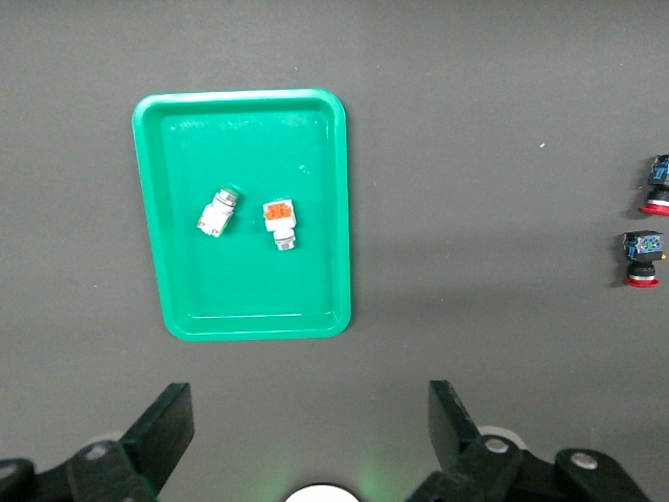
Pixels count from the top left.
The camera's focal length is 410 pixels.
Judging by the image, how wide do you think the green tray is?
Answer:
Approximately 26 centimetres.
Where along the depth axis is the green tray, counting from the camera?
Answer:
Approximately 53 centimetres.
